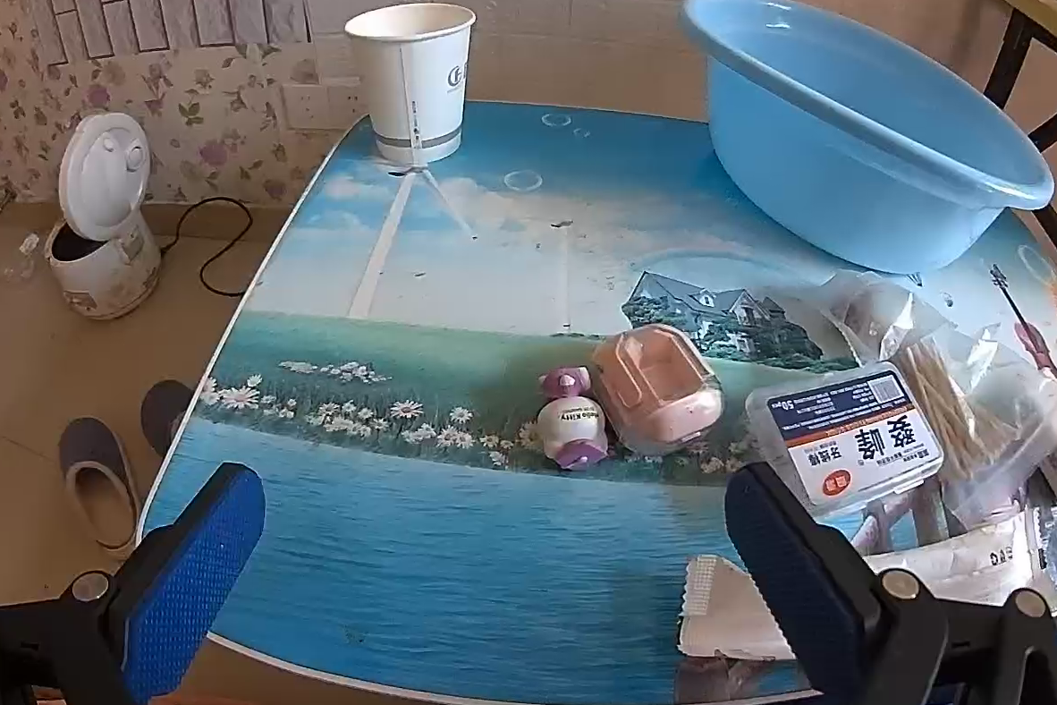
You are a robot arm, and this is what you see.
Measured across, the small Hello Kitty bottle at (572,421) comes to 23 mm.
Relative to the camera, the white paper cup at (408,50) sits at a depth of 260 mm.
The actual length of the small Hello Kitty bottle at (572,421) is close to 35 mm.
